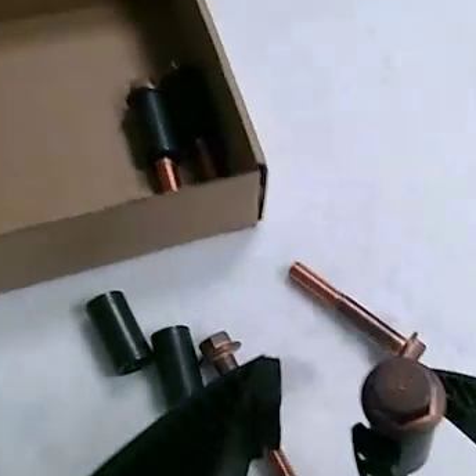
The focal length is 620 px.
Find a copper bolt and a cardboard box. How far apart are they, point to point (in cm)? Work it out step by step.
Copper bolt: at (397, 342), depth ≈ 29.1 cm
Cardboard box: at (6, 58), depth ≈ 32.6 cm
Offset in the image plane ≈ 24.6 cm
Depth offset = 32.6 - 29.1 = 3.5 cm
Straight-line distance = sqrt(offset in the image plane^2 + depth offset^2) = sqrt(24.6^2 + 3.5^2) = 24.8 cm
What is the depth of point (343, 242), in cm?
31.9
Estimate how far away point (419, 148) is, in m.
0.345
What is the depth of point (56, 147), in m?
0.313
